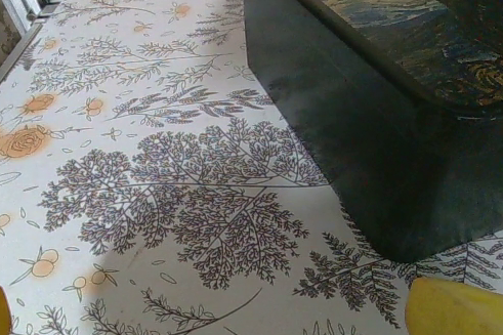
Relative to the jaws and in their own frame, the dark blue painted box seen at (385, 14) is 66 mm to the right, 55 mm up and 84 mm forward.
